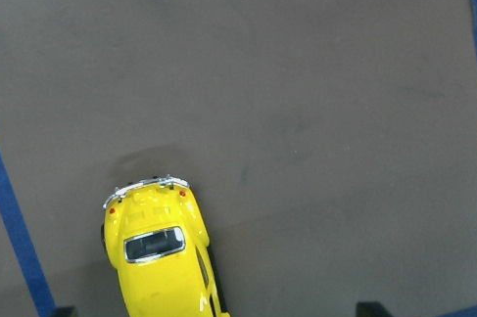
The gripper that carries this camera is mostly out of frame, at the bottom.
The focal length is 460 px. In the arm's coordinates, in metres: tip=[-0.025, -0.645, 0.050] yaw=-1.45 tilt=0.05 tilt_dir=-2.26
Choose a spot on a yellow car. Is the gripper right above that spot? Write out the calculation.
Yellow car: at (155, 238)
Spot straight below the gripper: (204, 272)
Gap right in the image ~ -0.020 m
Gap up in the image ~ 0.015 m
Image right, in the arm's axes = (cos(yaw), sin(yaw)) = (cos(-1.45), sin(-1.45)) = (0.121, -0.993)
Image up, in the arm's axes = (-sin(yaw), cos(yaw)) = (0.993, 0.121)
Move = gap right * image right + gap up * image up = -0.020 * (0.121, -0.993) + 0.015 * (0.993, 0.121) = (0.012, 0.022) m
Target = tip + move = (-0.025, -0.645) + (0.012, 0.022) = (-0.013, -0.623) m
Distance to move = sqrt(0.012**2 + 0.022**2) = 0.025 m
Lined up (within 0.02 m)? 0.025 >= 0.02, so no
